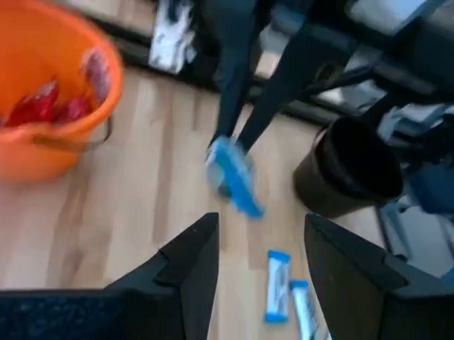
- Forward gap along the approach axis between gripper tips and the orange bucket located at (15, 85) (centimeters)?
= 26.2
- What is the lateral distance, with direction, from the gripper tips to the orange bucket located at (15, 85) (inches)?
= 10.3 left
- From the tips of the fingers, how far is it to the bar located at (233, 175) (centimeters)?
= 2.3
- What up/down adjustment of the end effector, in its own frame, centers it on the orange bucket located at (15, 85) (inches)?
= 1.2 up
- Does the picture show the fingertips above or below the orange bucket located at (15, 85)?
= below
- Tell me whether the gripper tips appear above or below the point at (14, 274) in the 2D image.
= above
